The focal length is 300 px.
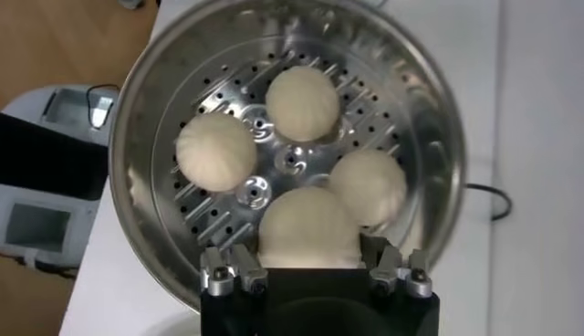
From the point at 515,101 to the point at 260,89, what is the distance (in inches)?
18.04

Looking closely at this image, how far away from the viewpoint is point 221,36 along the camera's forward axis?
30.3 cm

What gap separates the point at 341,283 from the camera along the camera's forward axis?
0.502ft

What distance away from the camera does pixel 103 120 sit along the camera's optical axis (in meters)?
0.980

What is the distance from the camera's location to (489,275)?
0.452m

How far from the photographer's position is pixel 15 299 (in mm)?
1083

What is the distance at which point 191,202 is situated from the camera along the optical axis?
300 mm

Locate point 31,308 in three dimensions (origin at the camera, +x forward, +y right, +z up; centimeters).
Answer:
(108.2, -96.1, -50.5)

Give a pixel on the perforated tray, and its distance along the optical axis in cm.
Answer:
(291,162), 31.6 cm

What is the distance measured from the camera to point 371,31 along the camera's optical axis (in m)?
0.290

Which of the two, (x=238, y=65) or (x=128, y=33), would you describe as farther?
(x=128, y=33)

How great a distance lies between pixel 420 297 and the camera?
144 mm

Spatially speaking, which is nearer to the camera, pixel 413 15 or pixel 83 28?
pixel 413 15

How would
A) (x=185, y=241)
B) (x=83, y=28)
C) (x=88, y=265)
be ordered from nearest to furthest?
(x=185, y=241) < (x=88, y=265) < (x=83, y=28)

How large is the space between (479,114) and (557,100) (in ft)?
0.472

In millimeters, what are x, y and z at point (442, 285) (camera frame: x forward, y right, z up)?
(444, 220, -173)

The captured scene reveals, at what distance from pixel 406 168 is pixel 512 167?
301 mm

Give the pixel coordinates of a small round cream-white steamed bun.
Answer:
(308, 228)

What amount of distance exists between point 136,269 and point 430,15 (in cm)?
64.1
